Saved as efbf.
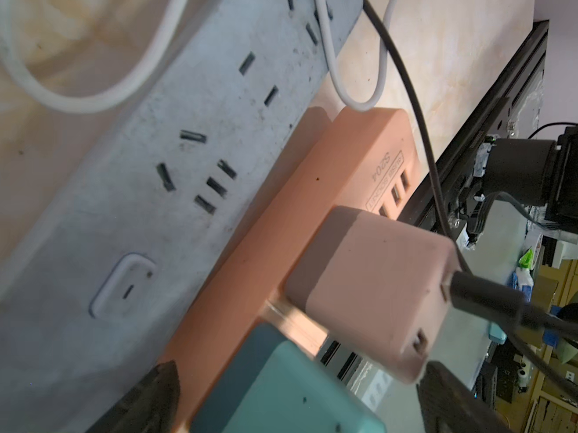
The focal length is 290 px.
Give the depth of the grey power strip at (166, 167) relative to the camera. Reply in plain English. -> The distance between the lens and the grey power strip at (166, 167) is 8.1 cm.
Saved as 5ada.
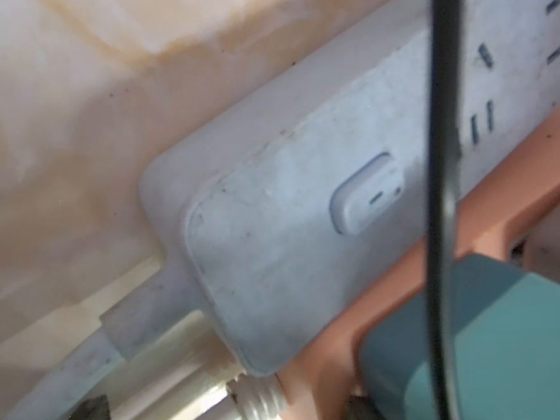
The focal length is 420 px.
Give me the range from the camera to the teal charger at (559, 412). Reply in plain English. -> The depth of the teal charger at (559, 412) is 7.7 cm.
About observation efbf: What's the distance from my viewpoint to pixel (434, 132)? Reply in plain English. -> The depth of pixel (434, 132) is 25.9 cm.
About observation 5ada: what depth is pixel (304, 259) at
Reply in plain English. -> The image puts pixel (304, 259) at a depth of 7.7 cm.
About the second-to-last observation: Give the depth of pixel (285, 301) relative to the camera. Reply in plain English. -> Pixel (285, 301) has a depth from the camera of 10.8 cm.
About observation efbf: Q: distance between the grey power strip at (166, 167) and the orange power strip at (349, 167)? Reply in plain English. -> The distance of the grey power strip at (166, 167) from the orange power strip at (349, 167) is about 7.7 cm.
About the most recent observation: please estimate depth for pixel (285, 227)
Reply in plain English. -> The distance between the camera and pixel (285, 227) comes out to 7.3 cm.
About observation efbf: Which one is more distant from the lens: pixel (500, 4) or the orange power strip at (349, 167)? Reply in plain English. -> Looking at pixel (500, 4) and the orange power strip at (349, 167), the one further back is pixel (500, 4).
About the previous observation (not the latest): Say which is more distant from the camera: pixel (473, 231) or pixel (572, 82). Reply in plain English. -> Checking pixel (473, 231) against pixel (572, 82), the farther from the camera turns out to be pixel (572, 82).
